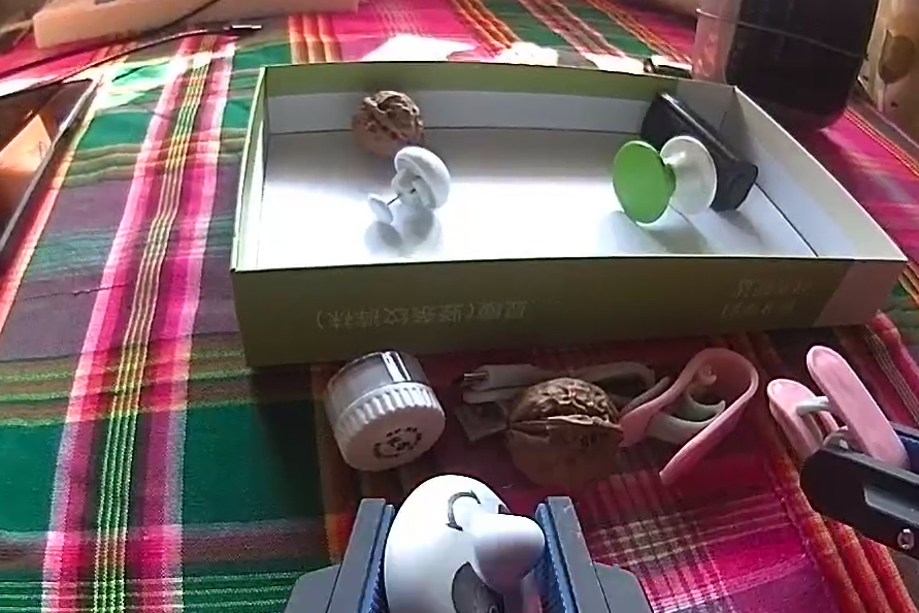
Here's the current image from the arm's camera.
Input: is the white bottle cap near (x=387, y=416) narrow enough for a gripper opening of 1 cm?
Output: no
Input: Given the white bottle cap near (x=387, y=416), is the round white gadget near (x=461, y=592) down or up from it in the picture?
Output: down
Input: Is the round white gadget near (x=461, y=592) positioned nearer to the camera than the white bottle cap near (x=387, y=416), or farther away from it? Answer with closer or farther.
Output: closer
